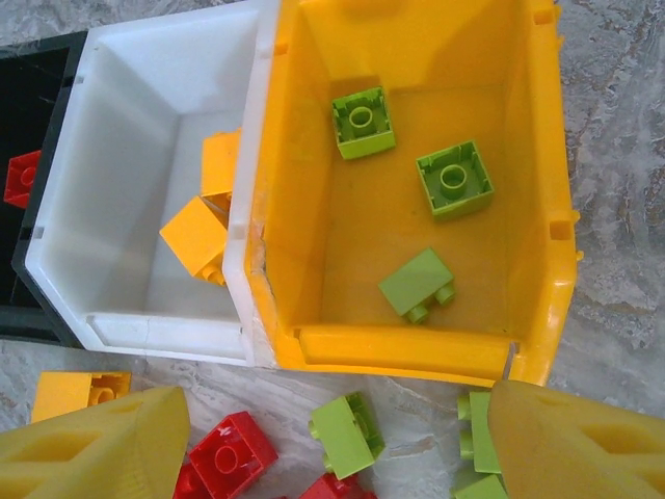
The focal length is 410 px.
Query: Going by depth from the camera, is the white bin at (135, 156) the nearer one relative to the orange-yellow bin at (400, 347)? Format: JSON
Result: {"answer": false}
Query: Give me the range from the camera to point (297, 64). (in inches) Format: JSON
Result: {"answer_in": 7.6}
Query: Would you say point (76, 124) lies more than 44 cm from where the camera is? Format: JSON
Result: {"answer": false}
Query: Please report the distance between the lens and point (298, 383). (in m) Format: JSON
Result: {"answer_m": 0.227}
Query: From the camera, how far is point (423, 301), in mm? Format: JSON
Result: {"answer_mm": 189}
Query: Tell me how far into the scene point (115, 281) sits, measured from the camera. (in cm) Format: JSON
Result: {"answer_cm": 24.0}
